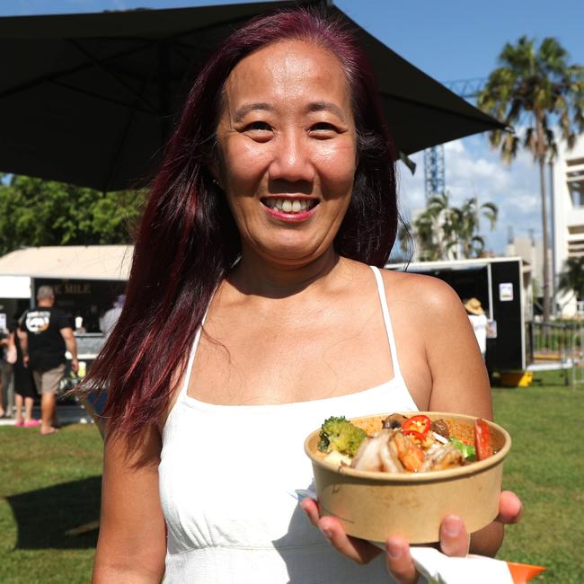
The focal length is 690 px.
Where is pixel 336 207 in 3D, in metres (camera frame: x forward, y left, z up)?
(1.59, -0.10, 0.20)

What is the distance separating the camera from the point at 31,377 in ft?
33.0

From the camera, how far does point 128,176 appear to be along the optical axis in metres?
5.80

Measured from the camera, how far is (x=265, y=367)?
1600 mm

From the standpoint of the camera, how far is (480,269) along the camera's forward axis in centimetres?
1516

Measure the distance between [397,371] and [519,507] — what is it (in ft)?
1.26

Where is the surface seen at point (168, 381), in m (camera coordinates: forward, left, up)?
(1.63, 0.29, -0.21)

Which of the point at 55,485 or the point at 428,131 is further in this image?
the point at 55,485

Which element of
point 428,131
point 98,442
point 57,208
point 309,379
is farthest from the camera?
point 57,208

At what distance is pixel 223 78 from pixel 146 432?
0.88m

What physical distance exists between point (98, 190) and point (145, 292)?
4.56 meters

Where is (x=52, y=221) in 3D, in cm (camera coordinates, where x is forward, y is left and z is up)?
(3156, 1094, 322)

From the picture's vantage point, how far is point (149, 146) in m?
5.51

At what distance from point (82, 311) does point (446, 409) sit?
13581 millimetres

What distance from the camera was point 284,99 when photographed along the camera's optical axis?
153 centimetres

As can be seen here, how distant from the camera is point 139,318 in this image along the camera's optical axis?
1.83m

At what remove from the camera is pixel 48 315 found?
9.82 meters

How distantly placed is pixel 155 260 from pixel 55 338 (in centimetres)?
855

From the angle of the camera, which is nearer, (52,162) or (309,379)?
(309,379)

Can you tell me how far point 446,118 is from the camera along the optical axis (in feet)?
16.6

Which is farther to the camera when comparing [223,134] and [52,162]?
[52,162]

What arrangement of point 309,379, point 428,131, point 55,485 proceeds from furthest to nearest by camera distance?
1. point 55,485
2. point 428,131
3. point 309,379

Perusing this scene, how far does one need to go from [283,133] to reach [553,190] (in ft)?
201
